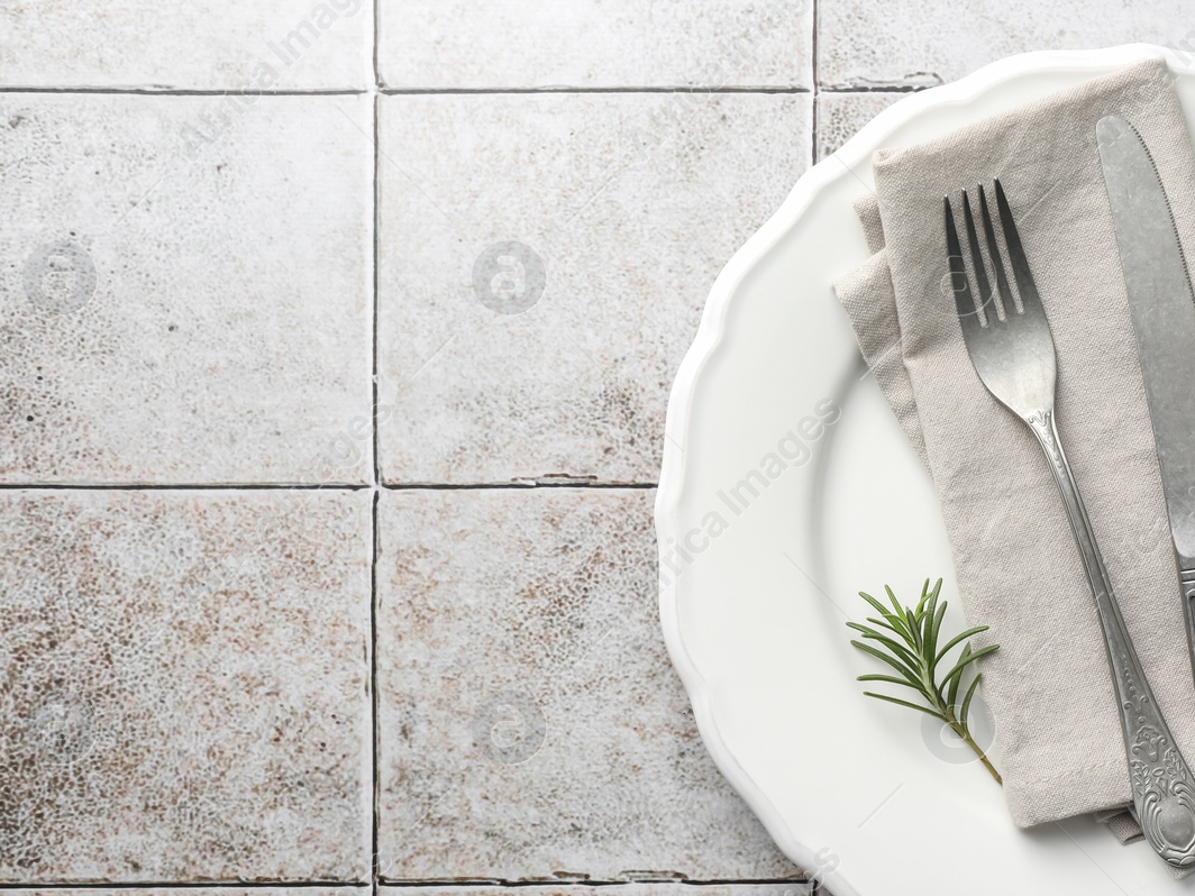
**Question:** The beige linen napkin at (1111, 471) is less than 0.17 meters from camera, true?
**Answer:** No

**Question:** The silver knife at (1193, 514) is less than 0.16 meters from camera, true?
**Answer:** No

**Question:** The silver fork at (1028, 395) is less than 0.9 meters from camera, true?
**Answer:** Yes

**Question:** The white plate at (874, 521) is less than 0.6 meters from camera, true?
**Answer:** Yes

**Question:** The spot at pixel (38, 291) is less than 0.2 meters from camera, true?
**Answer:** No

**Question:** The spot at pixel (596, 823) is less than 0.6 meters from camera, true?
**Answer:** Yes

